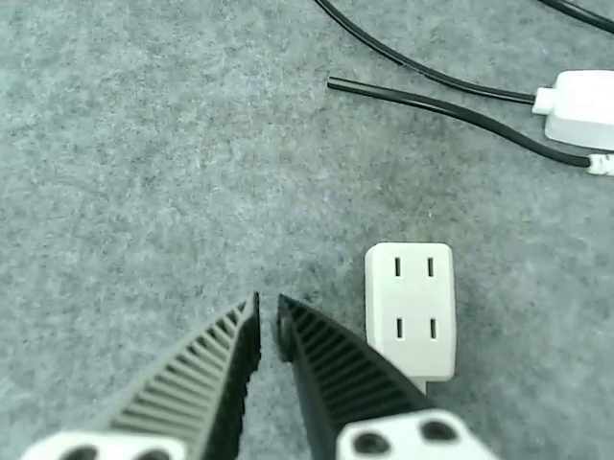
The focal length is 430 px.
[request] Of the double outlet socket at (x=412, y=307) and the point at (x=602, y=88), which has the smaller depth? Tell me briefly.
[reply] Should be the double outlet socket at (x=412, y=307).
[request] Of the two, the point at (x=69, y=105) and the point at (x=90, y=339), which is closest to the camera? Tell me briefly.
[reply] The point at (x=90, y=339), I think.
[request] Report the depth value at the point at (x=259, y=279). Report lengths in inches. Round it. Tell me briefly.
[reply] Close to 7 inches.
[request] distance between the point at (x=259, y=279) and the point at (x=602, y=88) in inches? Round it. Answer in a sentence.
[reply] I get 7 inches.
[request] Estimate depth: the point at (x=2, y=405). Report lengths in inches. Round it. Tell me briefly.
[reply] Roughly 6 inches.
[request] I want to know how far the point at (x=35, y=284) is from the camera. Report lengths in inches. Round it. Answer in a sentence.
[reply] That's 7 inches.
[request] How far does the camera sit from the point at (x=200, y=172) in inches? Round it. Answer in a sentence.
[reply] It's roughly 7 inches from the lens.
